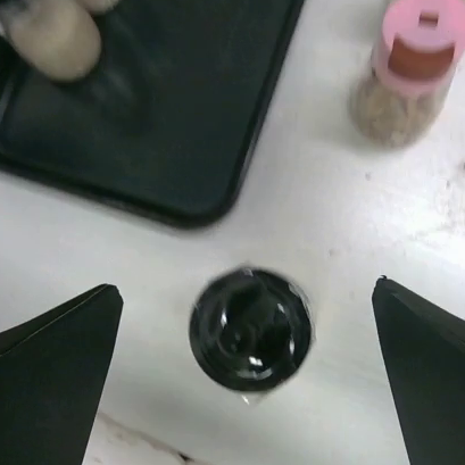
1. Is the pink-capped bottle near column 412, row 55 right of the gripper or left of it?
right
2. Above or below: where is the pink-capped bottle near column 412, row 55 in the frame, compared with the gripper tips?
above
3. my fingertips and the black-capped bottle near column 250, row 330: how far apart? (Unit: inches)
2.6
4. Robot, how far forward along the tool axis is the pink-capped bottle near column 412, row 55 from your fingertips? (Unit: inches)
5.5
